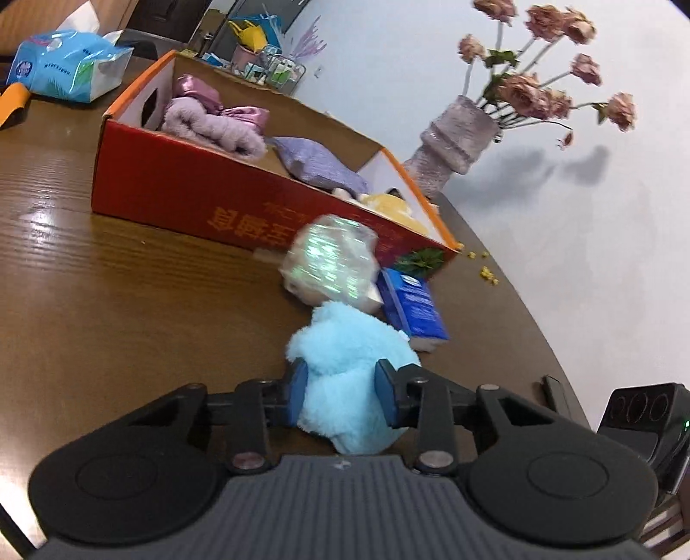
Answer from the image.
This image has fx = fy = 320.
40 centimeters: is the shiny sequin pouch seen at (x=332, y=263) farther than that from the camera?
No

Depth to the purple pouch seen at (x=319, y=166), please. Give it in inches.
13.5 inches

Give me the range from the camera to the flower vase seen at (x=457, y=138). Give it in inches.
23.1 inches

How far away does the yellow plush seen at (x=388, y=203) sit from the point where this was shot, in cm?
33.5 centimeters

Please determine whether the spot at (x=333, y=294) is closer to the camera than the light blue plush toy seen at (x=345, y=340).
No

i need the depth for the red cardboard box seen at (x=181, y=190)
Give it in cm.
17.3 centimeters

